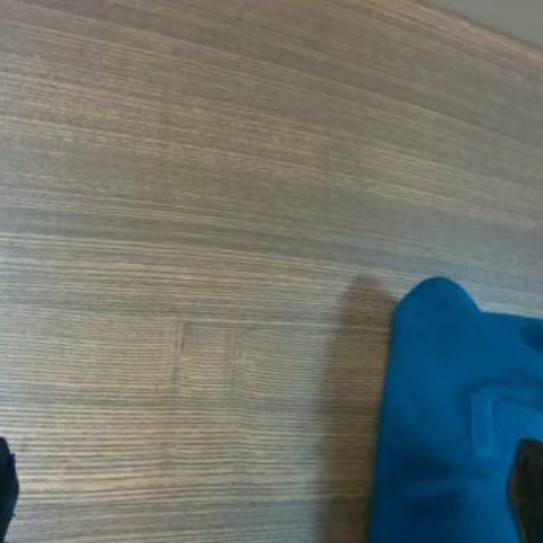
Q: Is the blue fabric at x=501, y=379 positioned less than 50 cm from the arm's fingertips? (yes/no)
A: Yes
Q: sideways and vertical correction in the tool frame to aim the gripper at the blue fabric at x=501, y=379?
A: Right by 15.3 cm / down by 12.8 cm
